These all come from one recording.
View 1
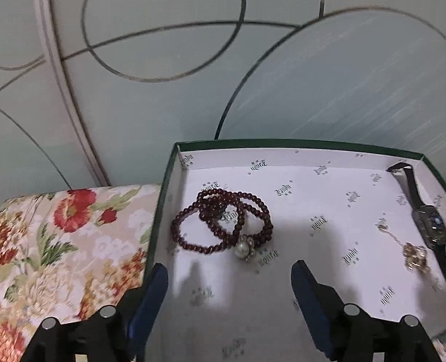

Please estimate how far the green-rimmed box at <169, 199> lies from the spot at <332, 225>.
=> approx 14.2 cm
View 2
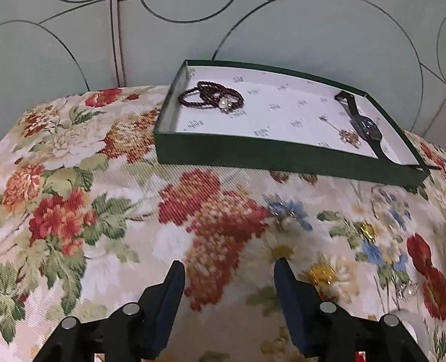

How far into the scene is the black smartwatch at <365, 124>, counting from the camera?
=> I'd estimate 26.4 cm.
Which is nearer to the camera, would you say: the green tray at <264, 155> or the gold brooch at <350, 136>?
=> Looks like the green tray.
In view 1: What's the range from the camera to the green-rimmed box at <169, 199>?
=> It's roughly 17.7 cm from the lens.
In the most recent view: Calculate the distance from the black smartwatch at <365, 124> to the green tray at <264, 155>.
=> 19.6 cm
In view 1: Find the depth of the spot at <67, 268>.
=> 15.2 cm.
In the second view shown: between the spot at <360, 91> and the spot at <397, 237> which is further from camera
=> The spot at <360, 91>, it's more distant.
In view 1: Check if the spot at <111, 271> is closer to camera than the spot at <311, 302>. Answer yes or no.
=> No
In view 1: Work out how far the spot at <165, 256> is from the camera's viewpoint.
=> That's 15.1 cm.
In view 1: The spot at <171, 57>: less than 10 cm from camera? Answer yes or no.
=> No
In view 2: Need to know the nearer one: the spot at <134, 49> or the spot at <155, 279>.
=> The nearer one is the spot at <155, 279>.
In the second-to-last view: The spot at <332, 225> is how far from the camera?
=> It's about 17.7 cm away.
